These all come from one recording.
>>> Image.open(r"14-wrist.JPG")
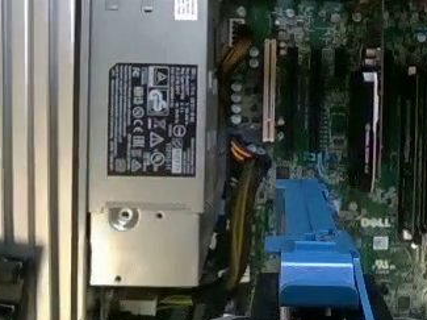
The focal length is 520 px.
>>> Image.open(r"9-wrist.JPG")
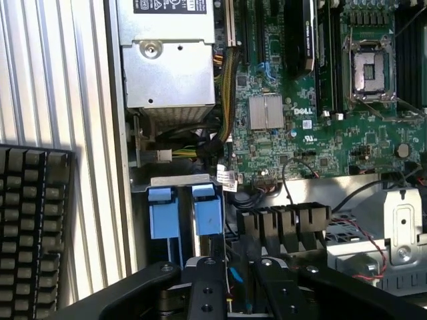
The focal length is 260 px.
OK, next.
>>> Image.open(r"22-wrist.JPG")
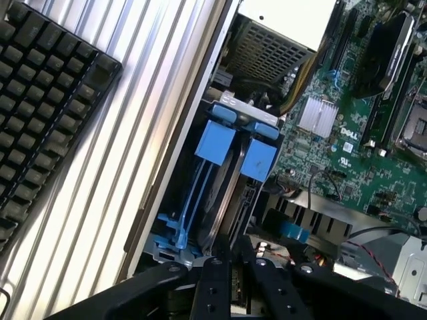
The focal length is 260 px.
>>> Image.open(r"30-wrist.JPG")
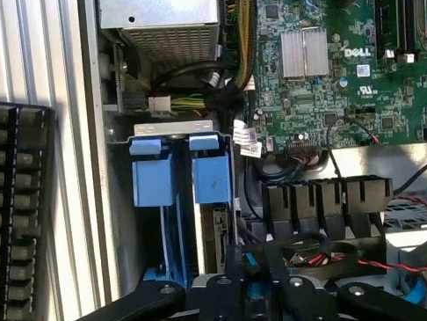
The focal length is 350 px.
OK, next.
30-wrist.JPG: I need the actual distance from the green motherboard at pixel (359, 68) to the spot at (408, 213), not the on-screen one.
Roughly 14.5 cm.
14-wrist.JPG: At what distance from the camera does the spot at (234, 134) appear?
The camera is 44.2 cm from the spot at (234, 134).
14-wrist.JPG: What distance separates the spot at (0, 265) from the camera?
Depth: 46.0 cm.
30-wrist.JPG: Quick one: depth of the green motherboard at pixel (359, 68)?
The green motherboard at pixel (359, 68) sits about 33.2 cm away.
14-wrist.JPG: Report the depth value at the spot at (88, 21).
Its depth is about 29.7 cm.
